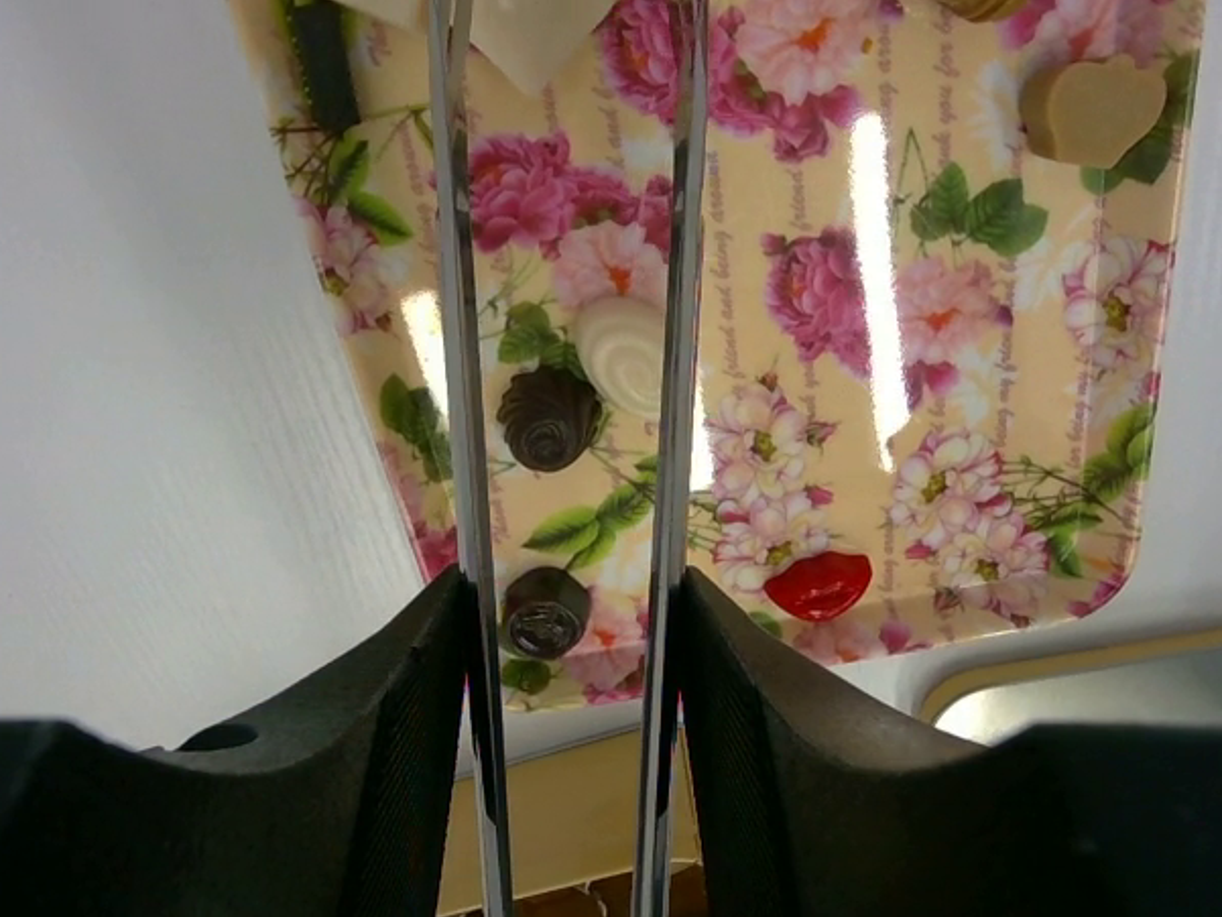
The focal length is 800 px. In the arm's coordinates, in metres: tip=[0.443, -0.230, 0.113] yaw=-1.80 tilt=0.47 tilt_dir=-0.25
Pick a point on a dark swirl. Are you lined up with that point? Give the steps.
Dark swirl: pixel (550, 411)
Going straight down, the gripper lands at: (571, 447)
Gap right in the image ≈ -0.006 m
Gap up in the image ≈ 0.010 m
Image right, in the arm's axes = (cos(yaw), sin(yaw)) = (cos(-1.80), sin(-1.80)) = (-0.227, -0.974)
Image up, in the arm's axes = (-sin(yaw), cos(yaw)) = (0.974, -0.227)
Move = gap right × image right + gap up × image up = -0.006 × (-0.227, -0.974) + 0.010 × (0.974, -0.227) = (0.011, 0.004) m
Target = tip + move = (0.443, -0.230) + (0.011, 0.004) = (0.454, -0.226) m
Distance to move = √(0.011² + 0.004²) = 0.012 m
Lined up (within 0.02 m)? 0.012 < 0.02, so yes
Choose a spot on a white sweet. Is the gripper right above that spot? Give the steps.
White sweet: pixel (617, 330)
Going straight down, the gripper lands at: (571, 447)
Gap right in the image ≈ 0.012 m
Gap up in the image ≈ 0.031 m
Image right, in the arm's axes = (cos(yaw), sin(yaw)) = (cos(-1.80), sin(-1.80)) = (-0.227, -0.974)
Image up, in the arm's axes = (-sin(yaw), cos(yaw)) = (0.974, -0.227)
Move = gap right × image right + gap up × image up = 0.012 × (-0.227, -0.974) + 0.031 × (0.974, -0.227) = (0.027, -0.019) m
Target = tip + move = (0.443, -0.230) + (0.027, -0.019) = (0.470, -0.249) m
Distance to move = √(0.027² + (-0.019)²) = 0.033 m
Lined up (within 0.02 m)? 0.033 ≥ 0.02, so no
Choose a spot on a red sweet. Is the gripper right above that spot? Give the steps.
Red sweet: pixel (820, 586)
Going straight down, the gripper lands at: (571, 447)
Gap right in the image ≈ 0.076 m
Gap up in the image ≈ -0.050 m
Image right, in the arm's axes = (cos(yaw), sin(yaw)) = (cos(-1.80), sin(-1.80)) = (-0.227, -0.974)
Image up, in the arm's axes = (-sin(yaw), cos(yaw)) = (0.974, -0.227)
Move = gap right × image right + gap up × image up = 0.076 × (-0.227, -0.974) + (-0.050) × (0.974, -0.227) = (-0.066, -0.063) m
Target = tip + move = (0.443, -0.230) + (-0.066, -0.063) = (0.377, -0.293) m
Distance to move = √((-0.066)² + (-0.063)²) = 0.091 m
Lined up (within 0.02 m)? 0.091 ≥ 0.02, so no
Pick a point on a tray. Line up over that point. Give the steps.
Tray: pixel (934, 316)
Going straight down, the gripper lands at: (571, 447)
Gap right in the image ≈ 0.100 m
Gap up in the image ≈ 0.033 m
Image right, in the arm's axes = (cos(yaw), sin(yaw)) = (cos(-1.80), sin(-1.80)) = (-0.227, -0.974)
Image up, in the arm's axes = (-sin(yaw), cos(yaw)) = (0.974, -0.227)
Move = gap right × image right + gap up × image up = 0.100 × (-0.227, -0.974) + 0.033 × (0.974, -0.227) = (0.009, -0.105) m
Target = tip + move = (0.443, -0.230) + (0.009, -0.105) = (0.452, -0.335) m
Distance to move = √(0.009² + (-0.105)²) = 0.105 m
Lined up to begin with (within 0.02 m)? 0.105 ≥ 0.02, so no
